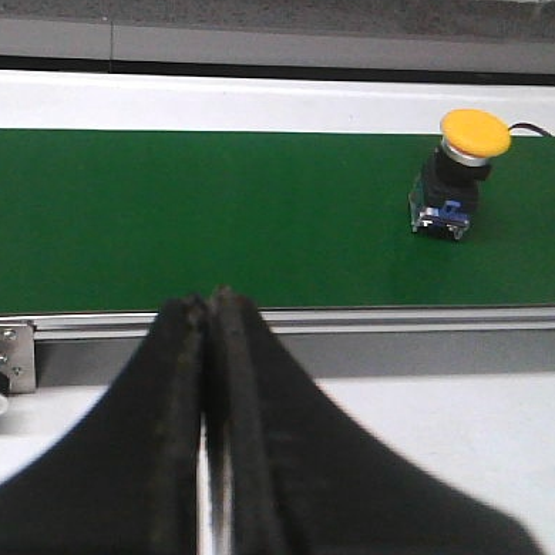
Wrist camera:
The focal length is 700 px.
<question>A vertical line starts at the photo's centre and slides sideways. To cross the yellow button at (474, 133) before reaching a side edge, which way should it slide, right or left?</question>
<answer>right</answer>
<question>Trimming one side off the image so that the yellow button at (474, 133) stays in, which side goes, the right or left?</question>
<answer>left</answer>
